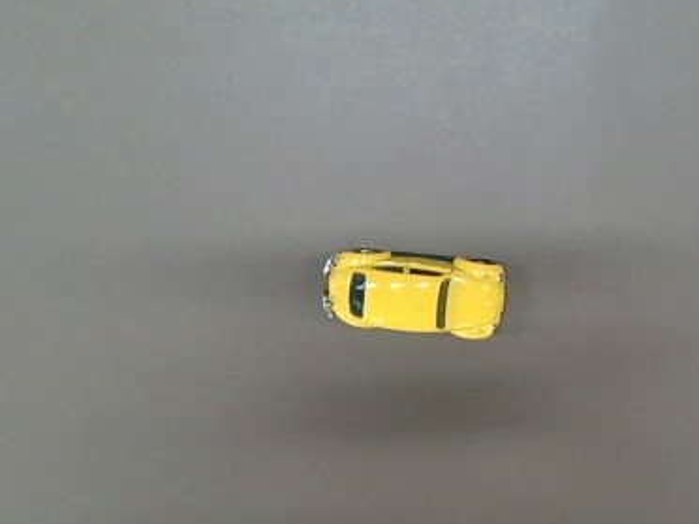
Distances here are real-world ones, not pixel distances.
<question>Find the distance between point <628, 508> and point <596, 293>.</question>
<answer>5.9 inches</answer>
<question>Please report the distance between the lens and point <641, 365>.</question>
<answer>17.3 inches</answer>
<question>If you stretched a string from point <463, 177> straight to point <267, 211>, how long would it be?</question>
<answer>4.7 inches</answer>
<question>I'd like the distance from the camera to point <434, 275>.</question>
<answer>16.4 inches</answer>
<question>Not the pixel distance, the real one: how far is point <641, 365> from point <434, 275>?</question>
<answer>5.8 inches</answer>
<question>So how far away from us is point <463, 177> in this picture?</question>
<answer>17.1 inches</answer>
